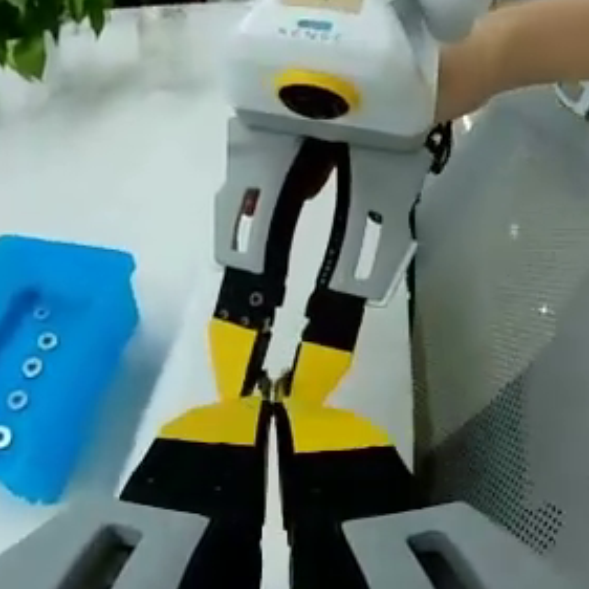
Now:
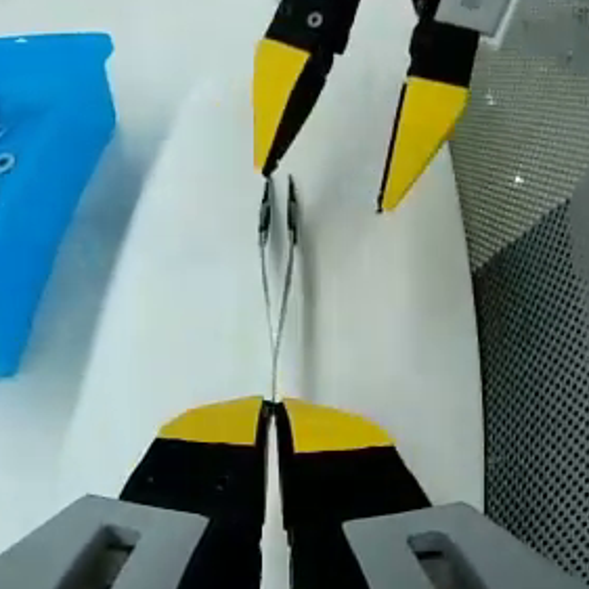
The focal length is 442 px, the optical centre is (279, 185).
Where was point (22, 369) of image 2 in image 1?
[63, 498]
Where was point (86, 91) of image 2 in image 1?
[115, 298]
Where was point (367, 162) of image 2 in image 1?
hidden
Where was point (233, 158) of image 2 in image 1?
hidden
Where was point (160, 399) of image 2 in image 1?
hidden
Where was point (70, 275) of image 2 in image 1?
[101, 437]
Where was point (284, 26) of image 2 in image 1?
moved
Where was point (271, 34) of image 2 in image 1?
moved
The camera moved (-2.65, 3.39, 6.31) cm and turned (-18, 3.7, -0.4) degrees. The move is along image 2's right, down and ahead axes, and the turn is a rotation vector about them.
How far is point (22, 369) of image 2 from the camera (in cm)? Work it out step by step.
Same point in image 1: (63, 498)
Lens distortion: too large to triangulate
Depth: about 14.3 cm
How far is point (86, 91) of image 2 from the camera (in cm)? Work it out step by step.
Same point in image 1: (115, 298)
Lens distortion: too large to triangulate
Depth: about 19.2 cm
